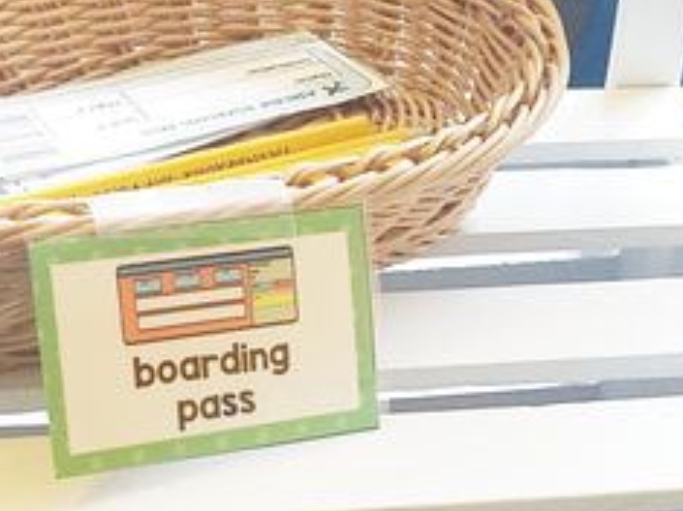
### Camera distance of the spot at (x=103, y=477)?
79.4 cm

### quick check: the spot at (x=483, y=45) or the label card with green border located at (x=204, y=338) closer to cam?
the label card with green border located at (x=204, y=338)

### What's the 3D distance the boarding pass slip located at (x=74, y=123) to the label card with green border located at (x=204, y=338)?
15.1 cm

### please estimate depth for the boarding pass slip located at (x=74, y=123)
89.7 cm

